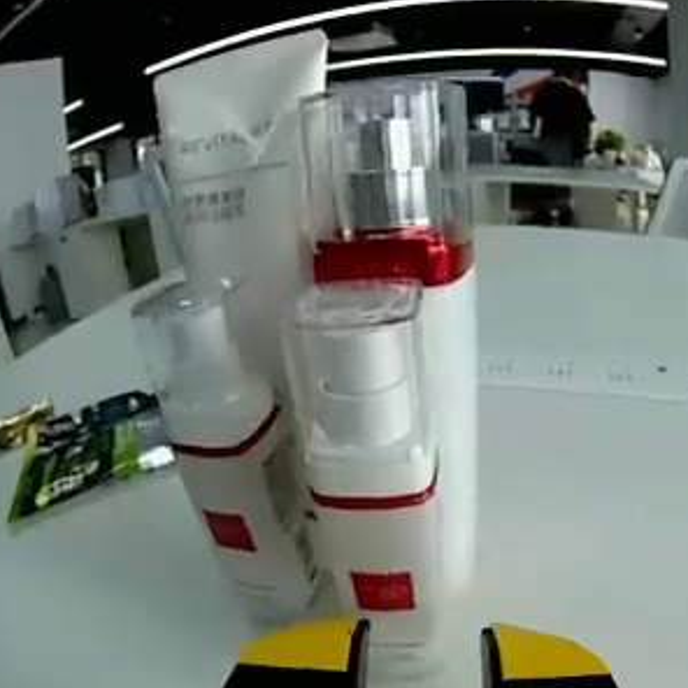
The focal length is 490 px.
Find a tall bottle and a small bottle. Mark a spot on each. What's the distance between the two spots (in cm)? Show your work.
Tall bottle: pixel (384, 142), depth ≈ 10.6 cm
Small bottle: pixel (354, 349), depth ≈ 9.6 cm
Offset across the image ≈ 5.2 cm
Depth offset = 10.6 − 9.6 = 1.0 cm
Total distance = √(offset across the image² + depth offset²) = √(5.2² + 1.0²) = 5.3 cm
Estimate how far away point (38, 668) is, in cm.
13.2
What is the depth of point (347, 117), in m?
0.105
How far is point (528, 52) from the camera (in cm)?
432.0
